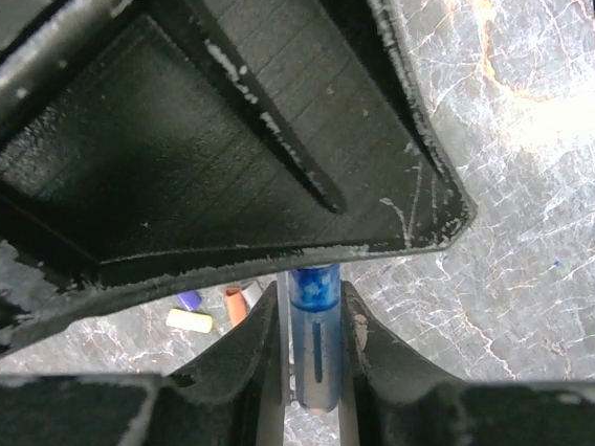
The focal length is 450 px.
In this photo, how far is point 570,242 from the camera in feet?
0.780

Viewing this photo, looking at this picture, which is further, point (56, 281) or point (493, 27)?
point (493, 27)

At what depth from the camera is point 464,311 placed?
0.271m

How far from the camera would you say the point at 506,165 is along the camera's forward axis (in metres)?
0.233

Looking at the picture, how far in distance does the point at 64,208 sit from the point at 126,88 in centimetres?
1.9

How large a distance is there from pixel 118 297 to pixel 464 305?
24.2 centimetres

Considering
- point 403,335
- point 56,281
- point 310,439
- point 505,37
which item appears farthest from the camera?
point 310,439

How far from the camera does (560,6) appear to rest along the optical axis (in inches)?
7.90

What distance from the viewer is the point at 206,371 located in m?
0.077

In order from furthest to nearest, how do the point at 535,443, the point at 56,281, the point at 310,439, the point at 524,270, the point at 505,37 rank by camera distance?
the point at 310,439 → the point at 524,270 → the point at 505,37 → the point at 56,281 → the point at 535,443

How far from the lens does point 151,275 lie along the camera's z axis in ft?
0.230

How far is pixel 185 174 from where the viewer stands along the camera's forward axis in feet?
0.225

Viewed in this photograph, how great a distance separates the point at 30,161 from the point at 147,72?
19 mm

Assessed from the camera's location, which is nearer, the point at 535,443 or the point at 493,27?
the point at 535,443

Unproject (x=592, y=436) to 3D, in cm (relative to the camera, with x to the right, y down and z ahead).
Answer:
(2.1, 1.5, 3.1)

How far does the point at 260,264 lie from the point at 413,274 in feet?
0.687

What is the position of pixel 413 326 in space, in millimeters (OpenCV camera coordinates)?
(74, 66, 285)

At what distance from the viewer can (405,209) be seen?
8.7cm

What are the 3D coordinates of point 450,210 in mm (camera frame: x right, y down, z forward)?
(32, -2, 92)

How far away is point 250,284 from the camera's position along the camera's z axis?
304 millimetres

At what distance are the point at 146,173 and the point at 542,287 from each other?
0.250 m

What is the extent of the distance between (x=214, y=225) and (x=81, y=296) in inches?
0.86

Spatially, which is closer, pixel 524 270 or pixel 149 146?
pixel 149 146
